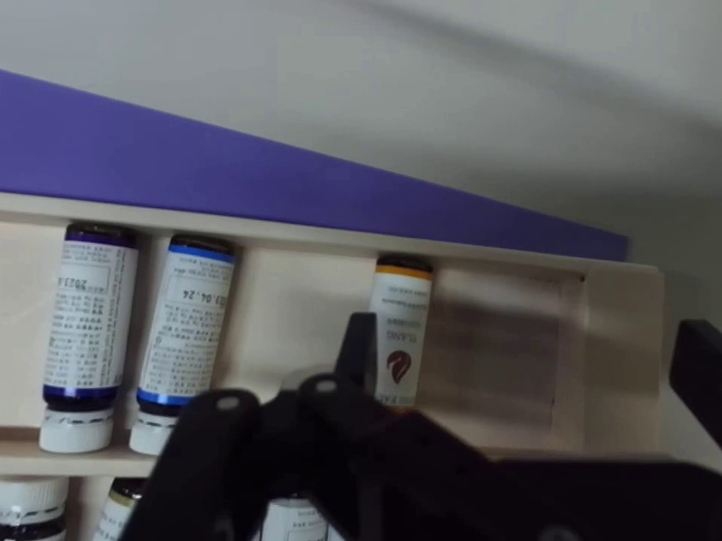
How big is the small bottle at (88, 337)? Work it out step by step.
Physical span ~ 8.0 cm
Edges: (72, 452), (104, 225)
Apparent span = sqrt((104 - 72)**2 + (452 - 225)**2) = 229 px
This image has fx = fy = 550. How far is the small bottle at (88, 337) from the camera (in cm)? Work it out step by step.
Distance from the camera = focal length * physical span / apparent span = 550 * 8.0 / 229 = 19.2 cm
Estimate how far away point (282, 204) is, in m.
0.232
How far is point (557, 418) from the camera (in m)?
0.245
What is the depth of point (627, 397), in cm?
23.2
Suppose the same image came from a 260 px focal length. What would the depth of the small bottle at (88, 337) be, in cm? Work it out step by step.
Distance from the camera = focal length * physical span / apparent span = 260 * 8.0 / 229 = 9.1 cm
